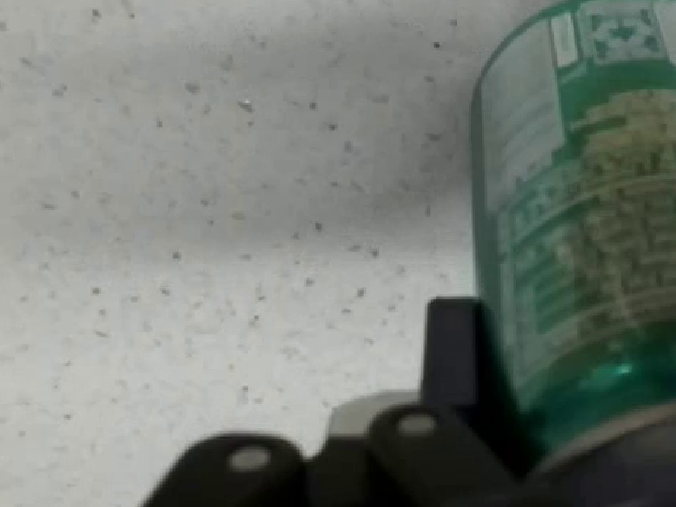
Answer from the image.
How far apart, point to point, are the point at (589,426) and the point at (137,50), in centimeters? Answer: It comes to 15.1 cm.
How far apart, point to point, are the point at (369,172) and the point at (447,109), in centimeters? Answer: It comes to 2.5 cm.
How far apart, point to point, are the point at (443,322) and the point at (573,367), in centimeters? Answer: It comes to 3.0 cm.
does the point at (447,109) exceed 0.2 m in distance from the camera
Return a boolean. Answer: true
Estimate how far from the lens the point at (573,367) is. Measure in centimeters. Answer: I'd say 12.5 cm.
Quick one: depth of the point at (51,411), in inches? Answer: About 12.5 in from the camera.
